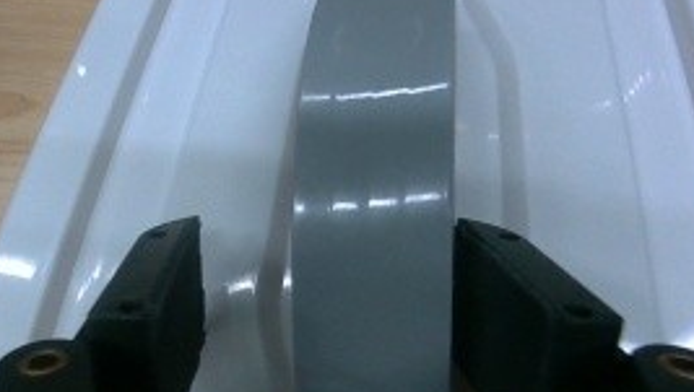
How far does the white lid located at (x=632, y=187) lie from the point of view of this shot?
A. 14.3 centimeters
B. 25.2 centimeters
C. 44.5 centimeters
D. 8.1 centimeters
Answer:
A
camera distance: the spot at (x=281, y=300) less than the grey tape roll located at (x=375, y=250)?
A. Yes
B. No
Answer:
B
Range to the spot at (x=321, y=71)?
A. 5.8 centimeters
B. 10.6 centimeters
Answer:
B
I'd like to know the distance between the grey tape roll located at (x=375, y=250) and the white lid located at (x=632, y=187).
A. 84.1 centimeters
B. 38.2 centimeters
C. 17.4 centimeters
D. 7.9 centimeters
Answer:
D
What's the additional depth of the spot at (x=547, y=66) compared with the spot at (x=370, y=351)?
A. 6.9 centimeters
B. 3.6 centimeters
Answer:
A
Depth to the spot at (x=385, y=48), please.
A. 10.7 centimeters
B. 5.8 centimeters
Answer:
A
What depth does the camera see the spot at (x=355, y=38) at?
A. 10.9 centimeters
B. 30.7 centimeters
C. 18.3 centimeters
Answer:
A
